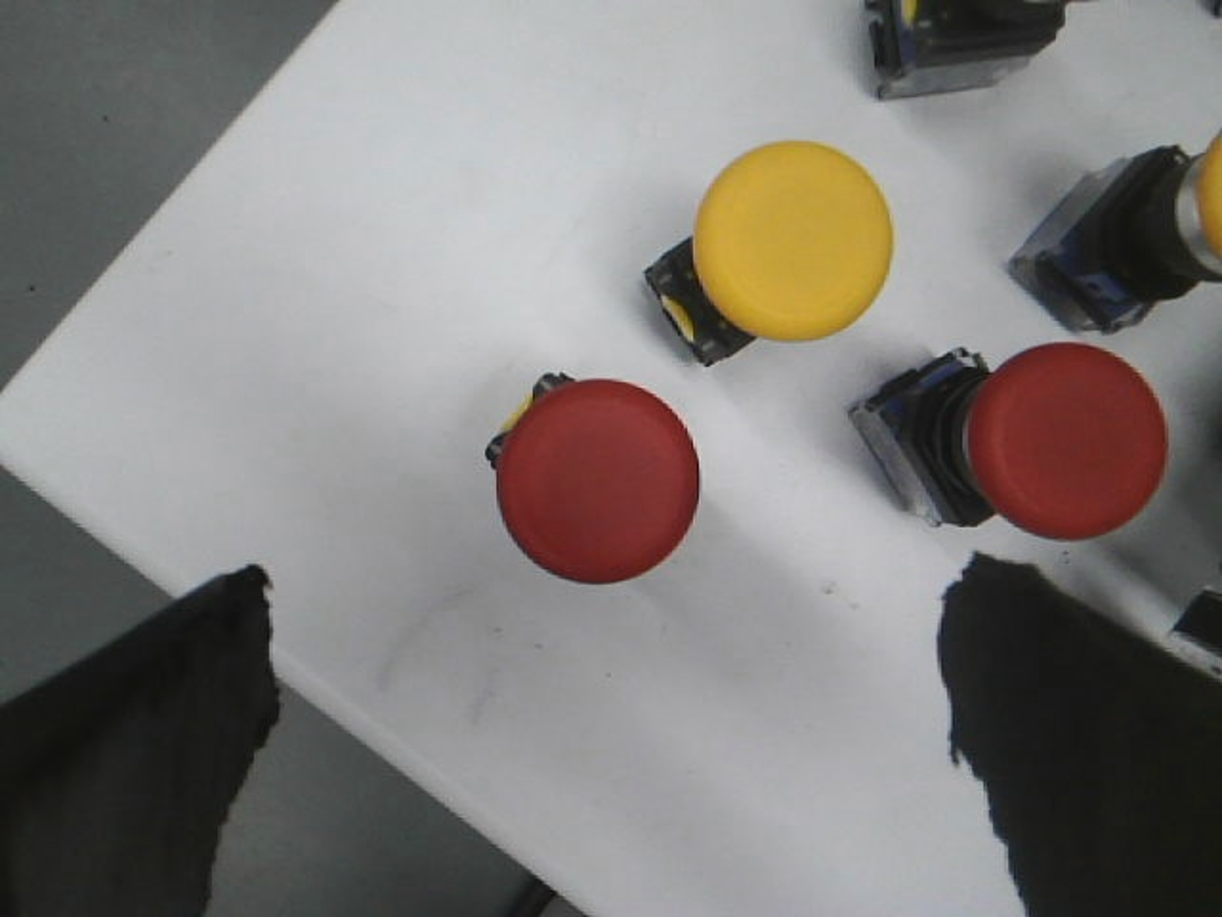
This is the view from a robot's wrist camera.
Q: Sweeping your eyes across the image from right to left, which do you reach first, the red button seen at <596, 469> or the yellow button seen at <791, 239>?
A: the yellow button
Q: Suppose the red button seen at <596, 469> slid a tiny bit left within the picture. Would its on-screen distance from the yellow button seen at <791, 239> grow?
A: yes
